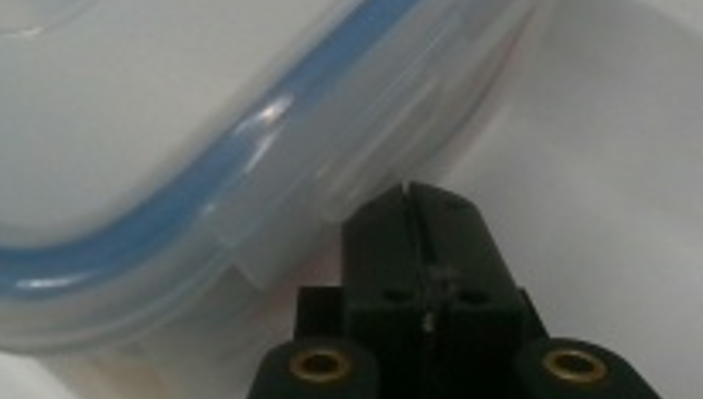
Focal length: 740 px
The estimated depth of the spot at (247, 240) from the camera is eighty-one millimetres.
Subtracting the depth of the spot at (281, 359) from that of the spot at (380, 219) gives twenty-four millimetres.
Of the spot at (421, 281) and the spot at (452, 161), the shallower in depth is the spot at (421, 281).
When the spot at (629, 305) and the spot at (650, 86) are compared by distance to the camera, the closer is the spot at (629, 305).
